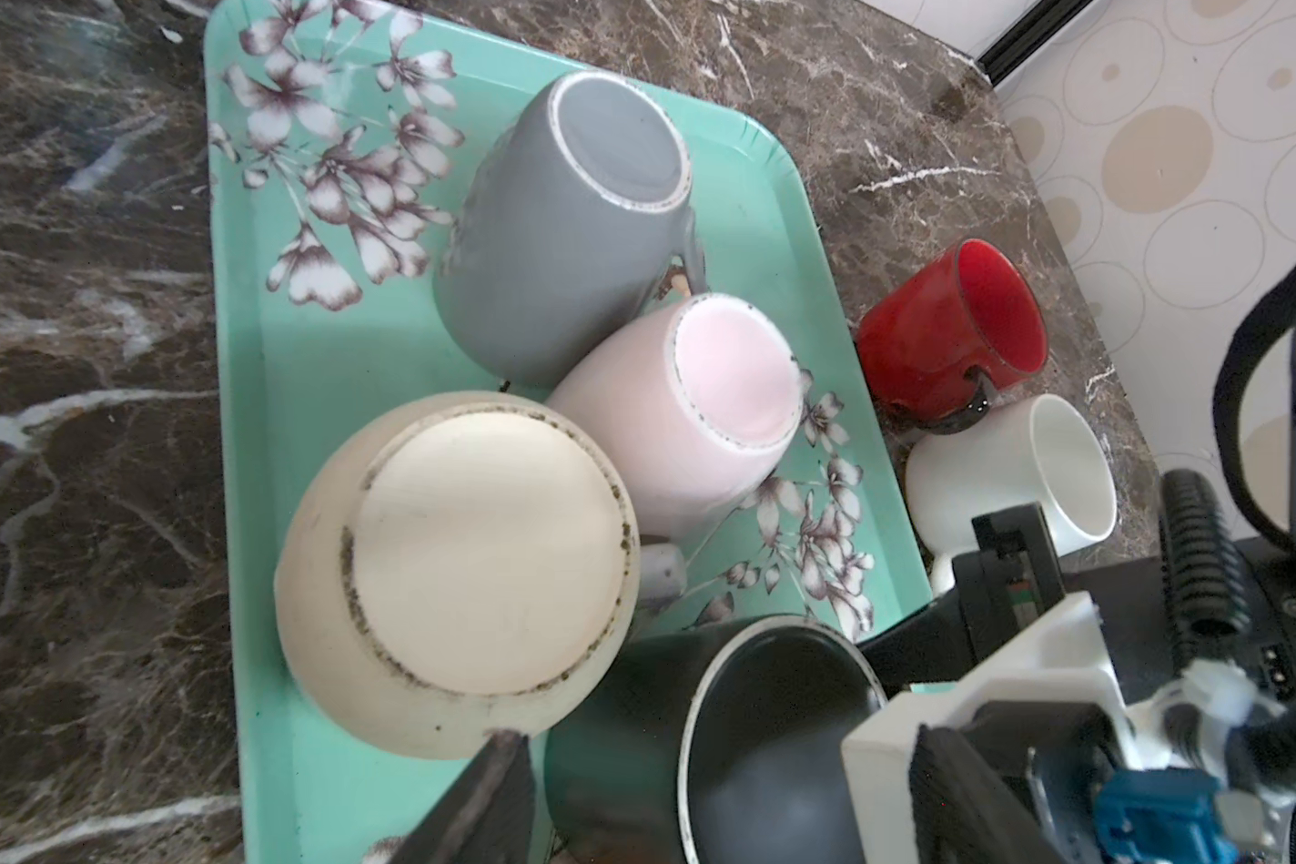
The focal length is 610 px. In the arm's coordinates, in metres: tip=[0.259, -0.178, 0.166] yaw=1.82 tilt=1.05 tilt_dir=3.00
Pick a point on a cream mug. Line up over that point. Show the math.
Cream mug: pixel (460, 564)
Spot straight below the gripper: (473, 757)
Offset right in the image: about -0.033 m
Offset up in the image: about 0.038 m
Image right, in the arm's axes = (cos(yaw), sin(yaw)) = (cos(1.82), sin(1.82)) = (-0.247, 0.969)
Image up, in the arm's axes = (-sin(yaw), cos(yaw)) = (-0.969, -0.247)
Move = offset right * image right + offset up * image up = -0.033 * (-0.247, 0.969) + 0.038 * (-0.969, -0.247) = (-0.029, -0.041) m
New position = tip + move = (0.259, -0.178) + (-0.029, -0.041) = (0.230, -0.219) m
Distance to move = sqrt((-0.029)^2 + (-0.041)^2) = 0.050 m
Lined up before moving (within 0.02 m)? 0.050 >= 0.02, so no
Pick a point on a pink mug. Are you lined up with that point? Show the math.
Pink mug: pixel (708, 405)
Spot straight below the gripper: (473, 757)
Offset right in the image: about 0.028 m
Offset up in the image: about 0.088 m
Image right, in the arm's axes = (cos(yaw), sin(yaw)) = (cos(1.82), sin(1.82)) = (-0.247, 0.969)
Image up, in the arm's axes = (-sin(yaw), cos(yaw)) = (-0.969, -0.247)
Move = offset right * image right + offset up * image up = 0.028 * (-0.247, 0.969) + 0.088 * (-0.969, -0.247) = (-0.092, 0.005) m
New position = tip + move = (0.259, -0.178) + (-0.092, 0.005) = (0.167, -0.173) m
Distance to move = sqrt((-0.092)^2 + 0.005^2) = 0.092 m
Lined up (within 0.02 m)? 0.092 >= 0.02, so no
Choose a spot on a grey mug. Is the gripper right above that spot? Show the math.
Grey mug: pixel (553, 250)
Spot straight below the gripper: (473, 757)
Offset right in the image: about -0.018 m, after correcting for the viewing angle (in raw pixels, the point is right of the landing spot)
Offset up in the image: about 0.141 m
Image right, in the arm's axes = (cos(yaw), sin(yaw)) = (cos(1.82), sin(1.82)) = (-0.247, 0.969)
Image up, in the arm's axes = (-sin(yaw), cos(yaw)) = (-0.969, -0.247)
Move = offset right * image right + offset up * image up = -0.018 * (-0.247, 0.969) + 0.141 * (-0.969, -0.247) = (-0.132, -0.052) m
New position = tip + move = (0.259, -0.178) + (-0.132, -0.052) = (0.127, -0.230) m
Distance to move = sqrt((-0.132)^2 + (-0.052)^2) = 0.142 m
Lined up (within 0.02 m)? 0.142 >= 0.02, so no
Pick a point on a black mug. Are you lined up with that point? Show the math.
Black mug: pixel (761, 780)
Spot straight below the gripper: (473, 757)
Offset right in the image: about 0.051 m
Offset up in the image: about -0.005 m
Image right, in the arm's axes = (cos(yaw), sin(yaw)) = (cos(1.82), sin(1.82)) = (-0.247, 0.969)
Image up, in the arm's axes = (-sin(yaw), cos(yaw)) = (-0.969, -0.247)
Move = offset right * image right + offset up * image up = 0.051 * (-0.247, 0.969) + (-0.005) * (-0.969, -0.247) = (-0.008, 0.051) m
New position = tip + move = (0.259, -0.178) + (-0.008, 0.051) = (0.251, -0.127) m
Distance to move = sqrt((-0.008)^2 + 0.051^2) = 0.052 m
Lined up (within 0.02 m)? 0.052 >= 0.02, so no
